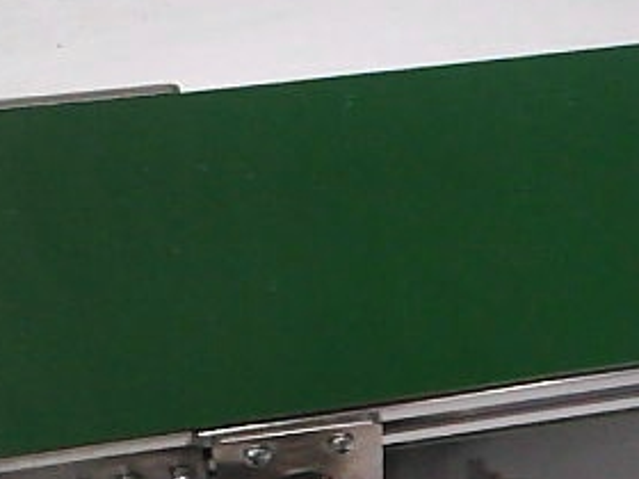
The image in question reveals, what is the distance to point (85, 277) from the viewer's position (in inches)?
14.42

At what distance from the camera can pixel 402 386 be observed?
32.8cm

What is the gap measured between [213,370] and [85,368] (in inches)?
1.47

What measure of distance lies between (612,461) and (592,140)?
0.115 meters

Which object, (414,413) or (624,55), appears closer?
(414,413)

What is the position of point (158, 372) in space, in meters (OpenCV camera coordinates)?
(-0.047, 0.040, 0.338)

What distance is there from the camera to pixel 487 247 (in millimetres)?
363

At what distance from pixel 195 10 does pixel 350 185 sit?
218 millimetres

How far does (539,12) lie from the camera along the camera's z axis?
55.8 centimetres

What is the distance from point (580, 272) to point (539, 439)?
0.073m

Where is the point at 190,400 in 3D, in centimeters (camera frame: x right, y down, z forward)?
(-3.7, 4.7, 33.0)

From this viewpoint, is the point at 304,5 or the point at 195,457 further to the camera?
the point at 304,5

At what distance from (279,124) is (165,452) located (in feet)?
0.455

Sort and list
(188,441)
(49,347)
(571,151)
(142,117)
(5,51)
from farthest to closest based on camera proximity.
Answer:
(5,51) > (142,117) > (571,151) > (49,347) > (188,441)

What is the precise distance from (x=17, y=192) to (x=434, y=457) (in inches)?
6.53

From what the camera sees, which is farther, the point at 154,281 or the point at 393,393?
the point at 154,281

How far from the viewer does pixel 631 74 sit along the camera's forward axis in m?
0.417

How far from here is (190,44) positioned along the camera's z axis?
55.4 cm

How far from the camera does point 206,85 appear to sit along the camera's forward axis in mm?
533

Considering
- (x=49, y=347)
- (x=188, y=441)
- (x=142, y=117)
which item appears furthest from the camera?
(x=142, y=117)

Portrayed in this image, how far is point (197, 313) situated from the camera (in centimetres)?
35.3

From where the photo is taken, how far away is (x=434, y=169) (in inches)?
15.32

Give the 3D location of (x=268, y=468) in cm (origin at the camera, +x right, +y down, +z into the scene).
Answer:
(-1.5, 6.8, 33.1)
